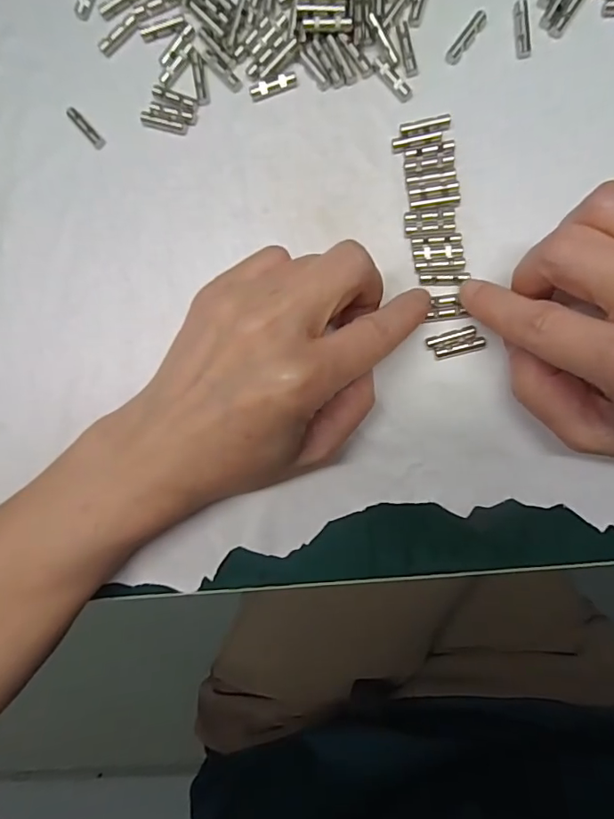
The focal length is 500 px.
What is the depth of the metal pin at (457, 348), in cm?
20.5
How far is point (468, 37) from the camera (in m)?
0.198
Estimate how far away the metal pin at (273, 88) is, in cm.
21.1
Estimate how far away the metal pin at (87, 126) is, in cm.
22.2
